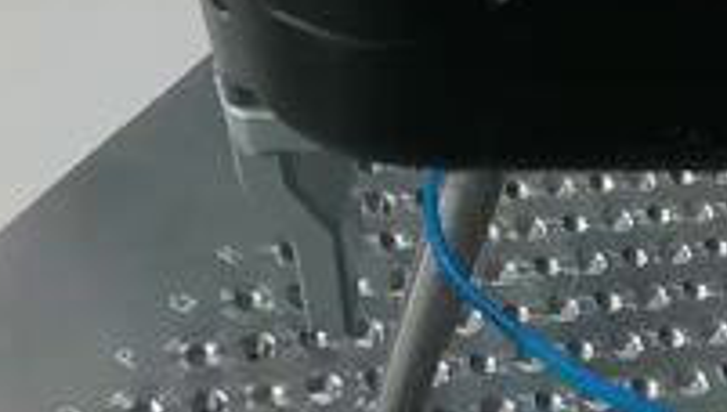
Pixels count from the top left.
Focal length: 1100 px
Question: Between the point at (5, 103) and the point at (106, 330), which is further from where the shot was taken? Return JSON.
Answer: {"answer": "point at (5, 103)"}

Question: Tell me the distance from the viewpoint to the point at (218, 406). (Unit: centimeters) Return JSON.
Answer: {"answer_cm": 27.1}

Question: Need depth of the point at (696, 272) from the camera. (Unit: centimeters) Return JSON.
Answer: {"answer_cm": 31.5}

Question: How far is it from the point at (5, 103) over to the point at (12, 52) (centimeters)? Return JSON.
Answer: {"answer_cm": 2.1}

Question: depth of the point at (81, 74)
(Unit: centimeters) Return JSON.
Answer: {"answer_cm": 33.4}

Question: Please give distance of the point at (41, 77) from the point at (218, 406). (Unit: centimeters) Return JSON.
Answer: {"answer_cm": 12.0}

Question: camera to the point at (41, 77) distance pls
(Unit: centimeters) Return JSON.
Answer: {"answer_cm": 33.2}

